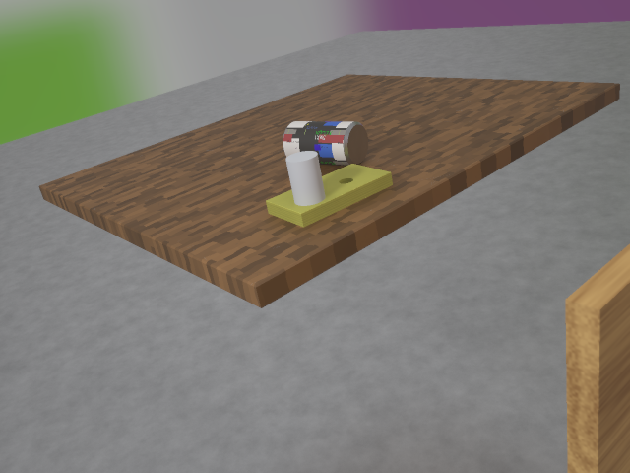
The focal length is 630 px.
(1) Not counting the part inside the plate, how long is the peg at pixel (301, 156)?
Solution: Around 5.9 cm
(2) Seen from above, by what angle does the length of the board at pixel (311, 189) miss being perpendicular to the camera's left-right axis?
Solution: Around 57°
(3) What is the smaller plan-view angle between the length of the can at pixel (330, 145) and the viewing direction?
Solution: Around 50°
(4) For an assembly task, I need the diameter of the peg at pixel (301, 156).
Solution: Around 4.0 cm
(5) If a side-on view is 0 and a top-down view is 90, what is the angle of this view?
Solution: Around 24°
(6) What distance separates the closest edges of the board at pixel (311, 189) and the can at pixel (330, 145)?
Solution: Around 1.9 cm
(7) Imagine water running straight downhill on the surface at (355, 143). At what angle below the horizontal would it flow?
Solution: Around 90°
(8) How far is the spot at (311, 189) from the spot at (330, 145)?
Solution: Around 16.8 cm
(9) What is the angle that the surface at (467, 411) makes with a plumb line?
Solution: Around 90°
